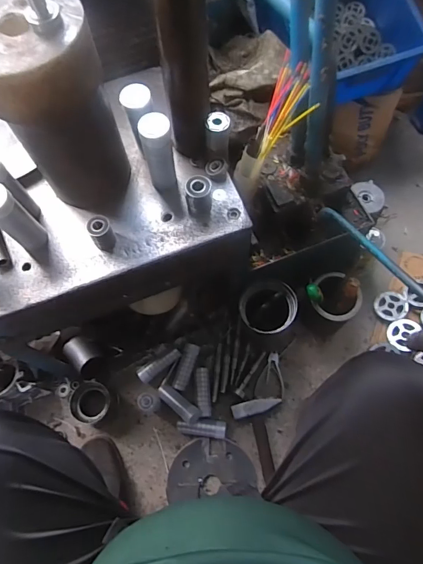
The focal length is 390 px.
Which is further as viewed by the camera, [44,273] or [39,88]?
[44,273]

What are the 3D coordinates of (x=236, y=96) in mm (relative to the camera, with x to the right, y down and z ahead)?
(50, -368, 776)

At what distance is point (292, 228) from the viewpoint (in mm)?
790

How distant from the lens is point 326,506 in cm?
48.2

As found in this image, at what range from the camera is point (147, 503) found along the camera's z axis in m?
0.862

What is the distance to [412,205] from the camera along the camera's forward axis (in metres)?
1.147

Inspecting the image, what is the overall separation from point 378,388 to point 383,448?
0.217 ft

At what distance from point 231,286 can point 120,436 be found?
0.445 metres

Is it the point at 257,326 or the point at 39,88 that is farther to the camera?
the point at 257,326

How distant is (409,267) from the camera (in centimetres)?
104.6

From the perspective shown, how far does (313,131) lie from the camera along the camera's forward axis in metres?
0.633

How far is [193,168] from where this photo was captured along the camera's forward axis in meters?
0.653

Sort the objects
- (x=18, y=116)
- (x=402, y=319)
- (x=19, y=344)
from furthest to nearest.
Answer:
1. (x=402, y=319)
2. (x=19, y=344)
3. (x=18, y=116)

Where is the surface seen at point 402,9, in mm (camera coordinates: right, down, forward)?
(446, -635, 917)

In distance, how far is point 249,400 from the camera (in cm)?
91.0

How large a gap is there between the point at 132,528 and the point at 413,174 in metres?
1.171

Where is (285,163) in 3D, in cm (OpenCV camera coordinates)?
(13.9, -22.3, 73.9)

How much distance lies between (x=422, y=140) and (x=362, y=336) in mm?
655

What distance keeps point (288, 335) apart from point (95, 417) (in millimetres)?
489

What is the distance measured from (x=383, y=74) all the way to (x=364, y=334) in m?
0.612

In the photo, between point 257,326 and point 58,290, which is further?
point 257,326

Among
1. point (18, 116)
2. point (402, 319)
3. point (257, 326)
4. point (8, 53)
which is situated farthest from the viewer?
point (402, 319)

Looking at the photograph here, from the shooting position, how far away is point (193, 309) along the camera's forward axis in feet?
3.067
